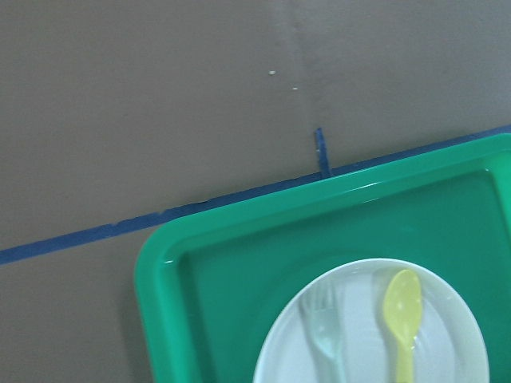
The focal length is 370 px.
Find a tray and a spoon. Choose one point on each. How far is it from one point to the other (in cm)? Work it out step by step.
Tray: at (232, 272), depth ≈ 28.5 cm
Spoon: at (403, 315), depth ≈ 29.9 cm
Difference in the image plane ≈ 14.2 cm
Depth difference = 29.9 - 28.5 = 1.4 cm
Distance = √(difference in the image plane² + depth difference²) = √(14.2² + 1.4²) = 14.3 cm
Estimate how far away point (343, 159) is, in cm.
31.2
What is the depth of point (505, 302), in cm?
32.3
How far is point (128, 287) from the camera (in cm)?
27.5
